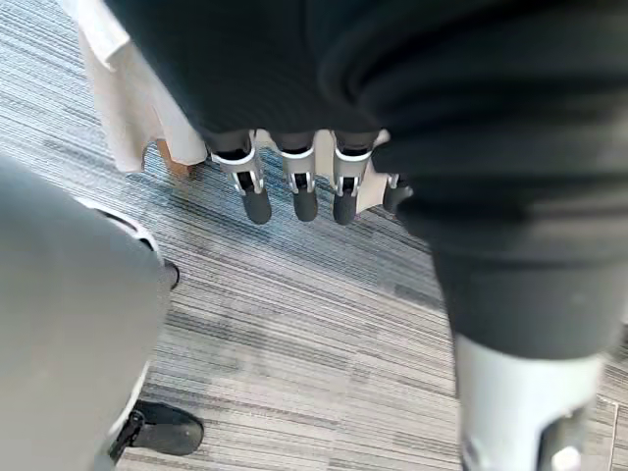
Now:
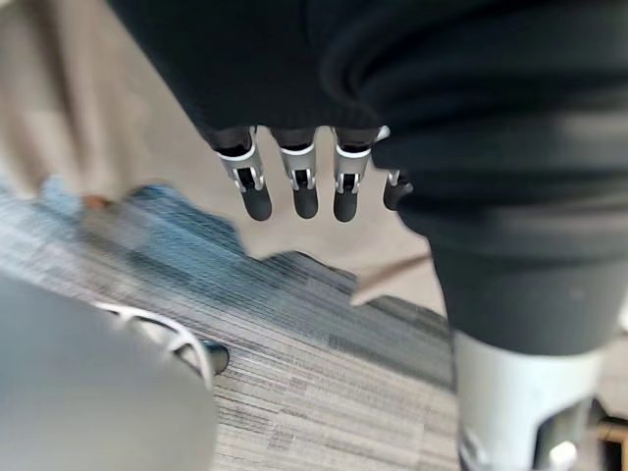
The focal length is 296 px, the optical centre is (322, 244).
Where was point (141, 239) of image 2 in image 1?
[225, 203]
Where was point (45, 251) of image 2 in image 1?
[147, 218]
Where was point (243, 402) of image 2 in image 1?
[326, 344]
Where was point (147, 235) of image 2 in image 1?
[229, 199]
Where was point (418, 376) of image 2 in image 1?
hidden
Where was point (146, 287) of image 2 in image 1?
[236, 246]
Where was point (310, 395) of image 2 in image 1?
[382, 339]
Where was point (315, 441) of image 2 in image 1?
[388, 376]
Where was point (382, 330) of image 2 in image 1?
hidden
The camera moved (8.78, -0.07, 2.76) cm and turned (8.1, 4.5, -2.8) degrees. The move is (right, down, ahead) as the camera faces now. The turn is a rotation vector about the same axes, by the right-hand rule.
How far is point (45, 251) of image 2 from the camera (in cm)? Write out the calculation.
In image 1: (147, 218)
Lens distortion: small
With the camera's turn undone = (147, 218) rotated by (-8.1, -4.5, 2.8) degrees = (115, 250)
Shift in x = 115 - 45 = 70 px
Pixels from centre = 115 - 322 = -207 px
Depth = (focal length · move right - pixels from centre · move ahead) / shift = (296 · 8.78 - (-207) · 2.76) / 70 = (2598.88 - (-571.32)) / 70 = 3170.2 / 70 = 45.3 cm
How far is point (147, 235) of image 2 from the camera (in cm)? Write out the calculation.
In image 1: (229, 199)
Lens distortion: small
With the camera's turn undone = (229, 199) rotated by (-8.1, -4.5, 2.8) degrees = (205, 235)
Shift in x = 205 - 147 = 58 px
Pixels from centre = 205 - 322 = -117 px
Depth = (focal length · move right - pixels from centre · move ahead) / shift = (296 · 8.78 - (-117) · 2.76) / 58 = (2598.88 - (-322.92)) / 58 = 2921.8 / 58 = 50.4 cm
